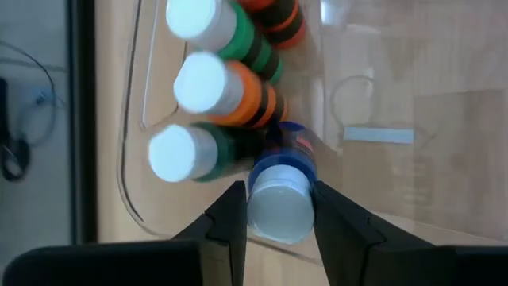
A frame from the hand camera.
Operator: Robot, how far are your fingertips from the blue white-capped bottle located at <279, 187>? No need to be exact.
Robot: about 2 cm
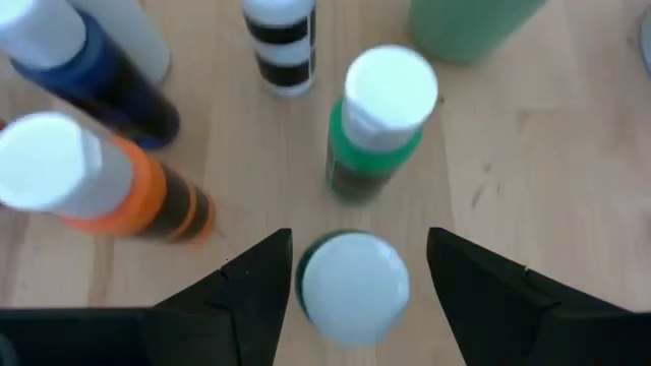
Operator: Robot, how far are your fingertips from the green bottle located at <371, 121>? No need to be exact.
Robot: about 4 cm
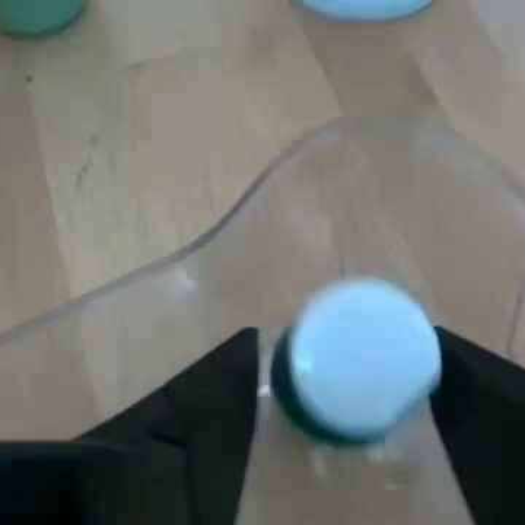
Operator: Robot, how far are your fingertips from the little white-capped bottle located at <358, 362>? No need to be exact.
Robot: about 3 cm
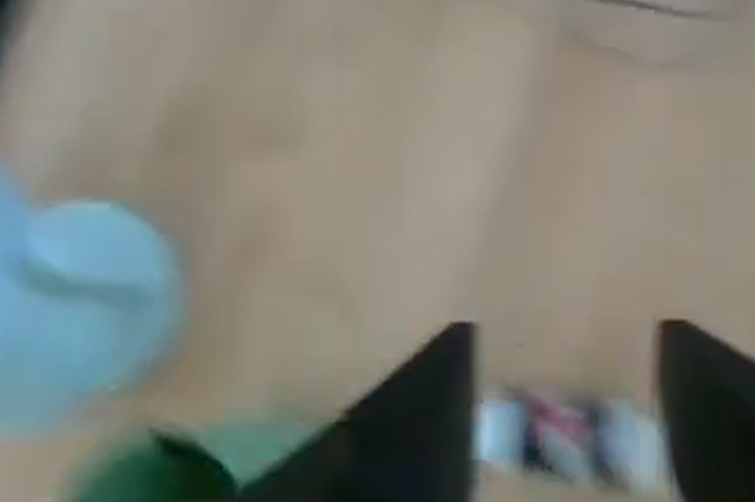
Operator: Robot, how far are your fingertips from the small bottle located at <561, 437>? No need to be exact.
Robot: about 24 cm
